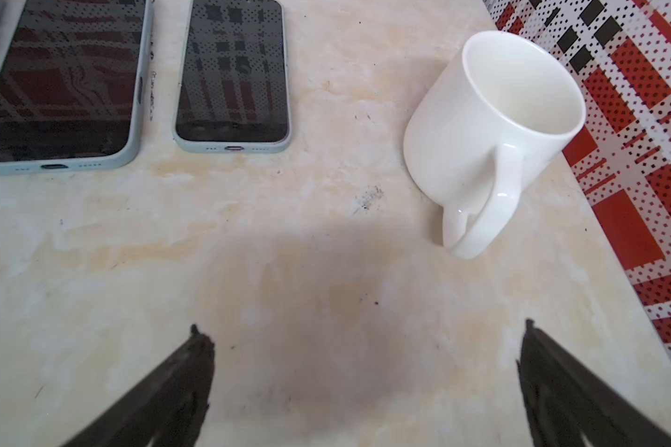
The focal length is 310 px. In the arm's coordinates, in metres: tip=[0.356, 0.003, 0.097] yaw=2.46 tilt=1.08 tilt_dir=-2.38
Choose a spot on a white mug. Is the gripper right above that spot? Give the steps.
White mug: at (498, 116)
Going straight down, the gripper lands at: (323, 379)
Error right in the picture ≈ 0.071 m
Error up in the picture ≈ 0.105 m
Picture right, in the arm's axes = (cos(yaw), sin(yaw)) = (cos(2.46), sin(2.46)) = (-0.777, 0.630)
Picture up, in the arm's axes = (-sin(yaw), cos(yaw)) = (-0.630, -0.777)
Move = error right · picture right + error up · picture up = 0.071 · (-0.777, 0.630) + 0.105 · (-0.630, -0.777) = (-0.121, -0.037) m
Goal = tip + move = (0.356, 0.003) + (-0.121, -0.037) = (0.235, -0.034) m
Distance to move = √((-0.121)² + (-0.037)²) = 0.127 m
Lined up (within 0.02 m)? 0.127 ≥ 0.02, so no
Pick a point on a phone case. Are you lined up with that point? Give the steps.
Phone case: at (96, 163)
Going straight down, the gripper lands at: (323, 379)
Error right in the picture ≈ -0.137 m
Error up in the picture ≈ 0.096 m
Picture right, in the arm's axes = (cos(yaw), sin(yaw)) = (cos(2.46), sin(2.46)) = (-0.777, 0.630)
Picture up, in the arm's axes = (-sin(yaw), cos(yaw)) = (-0.630, -0.777)
Move = error right · picture right + error up · picture up = -0.137 · (-0.777, 0.630) + 0.096 · (-0.630, -0.777) = (0.046, -0.161) m
Goal = tip + move = (0.356, 0.003) + (0.046, -0.161) = (0.402, -0.158) m
Distance to move = √(0.046² + (-0.161)²) = 0.167 m
Lined up (within 0.02 m)? 0.167 ≥ 0.02, so no
